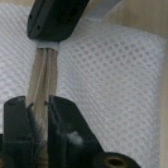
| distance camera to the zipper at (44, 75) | 16.1 centimetres |
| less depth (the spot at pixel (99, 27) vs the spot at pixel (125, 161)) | the spot at pixel (125, 161) |
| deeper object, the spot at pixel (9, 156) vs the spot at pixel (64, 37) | the spot at pixel (64, 37) |
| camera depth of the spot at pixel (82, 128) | 8.1 centimetres |
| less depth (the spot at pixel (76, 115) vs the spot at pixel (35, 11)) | the spot at pixel (76, 115) |
